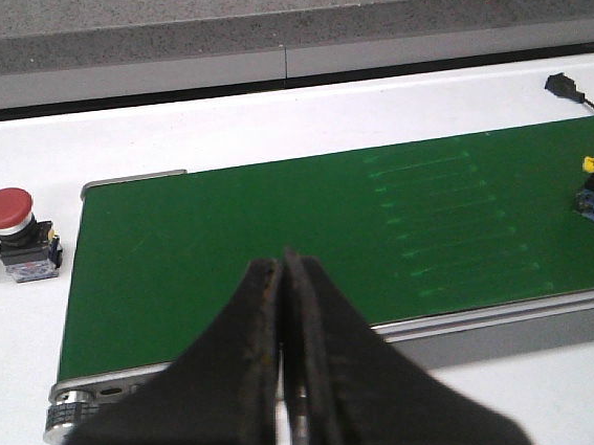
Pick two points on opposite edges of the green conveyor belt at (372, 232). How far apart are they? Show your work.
Real size ≈ 34.2 cm
Edges: (72, 284), (572, 198)
Apparent size = √((572 − 72)² + (284 − 198)²) = 507 px
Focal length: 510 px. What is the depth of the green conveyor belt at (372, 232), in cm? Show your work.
Distance from the camera = focal length × real size ÷ apparent size = 510 × 34.2 ÷ 507 = 34.4 cm
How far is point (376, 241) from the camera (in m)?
0.343
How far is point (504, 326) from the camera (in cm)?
31.6
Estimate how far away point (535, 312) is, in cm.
31.0
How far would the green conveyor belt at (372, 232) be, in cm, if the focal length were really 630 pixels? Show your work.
Distance from the camera = focal length × real size ÷ apparent size = 630 × 34.2 ÷ 507 = 42.5 cm
